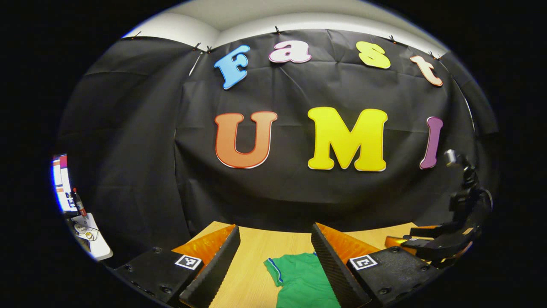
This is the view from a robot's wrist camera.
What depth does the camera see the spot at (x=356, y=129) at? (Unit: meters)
0.472
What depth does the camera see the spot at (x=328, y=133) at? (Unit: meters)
0.510
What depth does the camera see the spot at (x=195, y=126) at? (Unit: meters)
0.625
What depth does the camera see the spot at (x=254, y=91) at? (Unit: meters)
0.576
